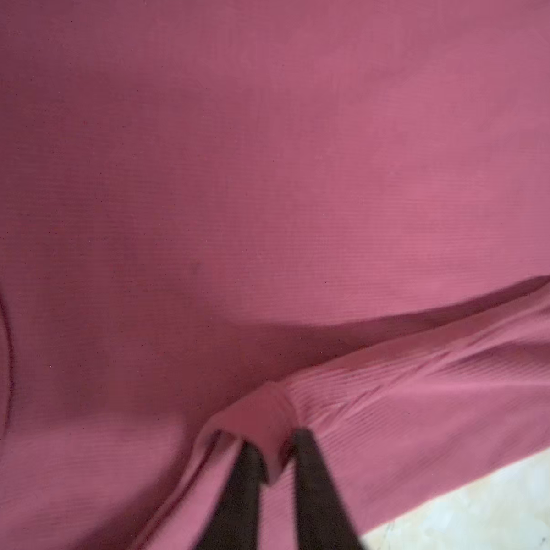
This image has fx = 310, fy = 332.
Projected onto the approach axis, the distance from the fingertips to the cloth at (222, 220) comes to 4.4 centimeters.
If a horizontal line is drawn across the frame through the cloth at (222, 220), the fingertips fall below it.
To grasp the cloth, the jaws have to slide left.
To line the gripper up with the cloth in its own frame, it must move 5.4 centimeters up.
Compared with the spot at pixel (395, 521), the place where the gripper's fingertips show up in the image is higher.
